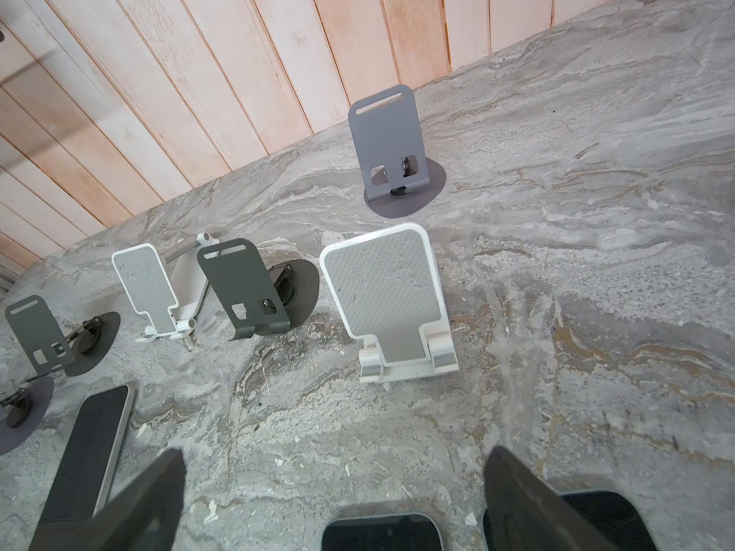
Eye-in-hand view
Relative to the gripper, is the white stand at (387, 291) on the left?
no

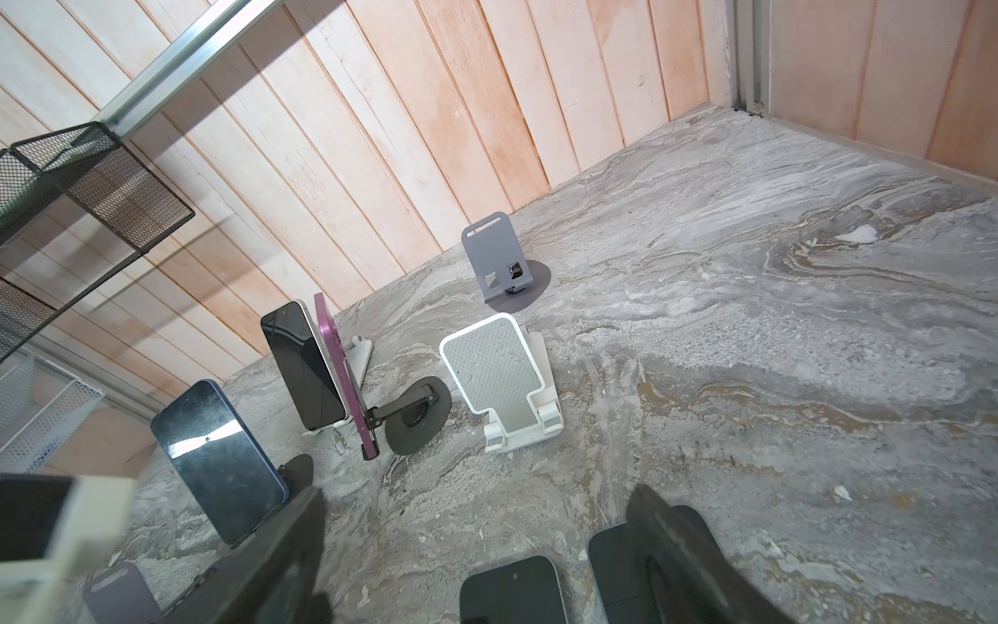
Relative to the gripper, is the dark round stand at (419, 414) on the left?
yes

